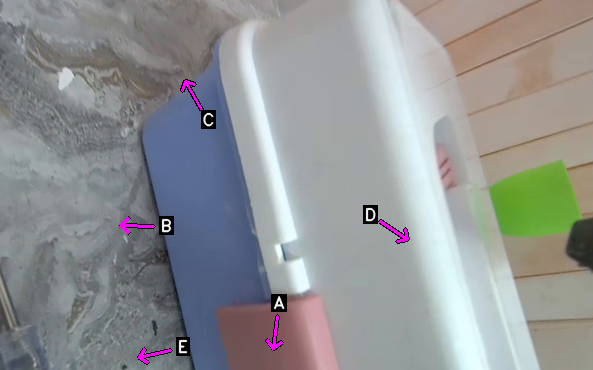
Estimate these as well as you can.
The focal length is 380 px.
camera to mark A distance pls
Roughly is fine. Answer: Roughly 0.14 m
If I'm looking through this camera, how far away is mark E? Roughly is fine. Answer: Roughly 0.16 m
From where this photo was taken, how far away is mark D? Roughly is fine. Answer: Roughly 0.14 m
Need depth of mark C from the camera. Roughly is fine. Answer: Roughly 0.25 m
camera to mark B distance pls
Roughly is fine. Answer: Roughly 0.17 m
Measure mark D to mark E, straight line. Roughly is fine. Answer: Roughly 0.13 m
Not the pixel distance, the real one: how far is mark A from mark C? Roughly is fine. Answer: Roughly 0.17 m
